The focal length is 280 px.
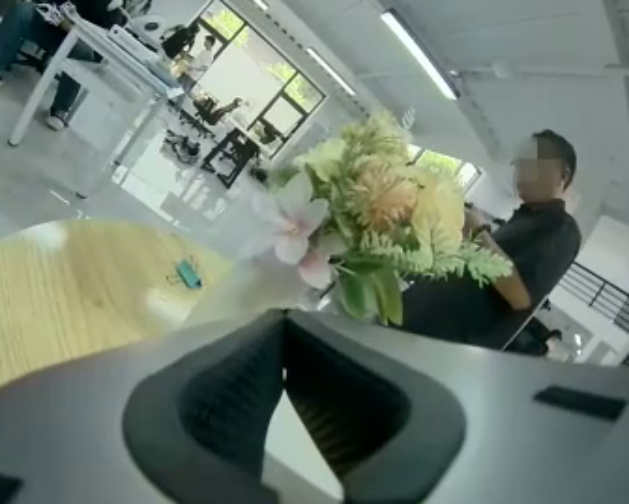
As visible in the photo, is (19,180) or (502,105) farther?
(502,105)

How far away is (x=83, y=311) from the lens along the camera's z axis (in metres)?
0.225

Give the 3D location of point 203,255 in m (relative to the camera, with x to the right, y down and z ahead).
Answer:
(-0.194, 0.012, 0.480)

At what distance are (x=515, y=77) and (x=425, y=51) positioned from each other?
914 mm

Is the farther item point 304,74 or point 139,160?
point 304,74

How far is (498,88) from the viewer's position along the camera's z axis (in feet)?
7.873

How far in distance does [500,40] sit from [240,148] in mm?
3792

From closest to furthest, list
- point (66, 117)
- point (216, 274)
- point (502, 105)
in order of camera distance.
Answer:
point (216, 274) → point (66, 117) → point (502, 105)

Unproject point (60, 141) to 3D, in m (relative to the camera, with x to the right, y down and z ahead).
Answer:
(-1.674, -0.633, 1.328)

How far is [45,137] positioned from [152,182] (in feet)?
3.016

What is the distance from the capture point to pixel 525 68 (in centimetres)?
183.7

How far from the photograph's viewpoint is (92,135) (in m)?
1.639

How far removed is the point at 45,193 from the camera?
1031mm

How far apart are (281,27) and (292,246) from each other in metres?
5.070

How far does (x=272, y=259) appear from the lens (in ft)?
0.789

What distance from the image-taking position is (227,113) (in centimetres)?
411.7

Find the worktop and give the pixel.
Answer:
(15, 306)

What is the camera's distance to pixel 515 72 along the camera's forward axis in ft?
6.303
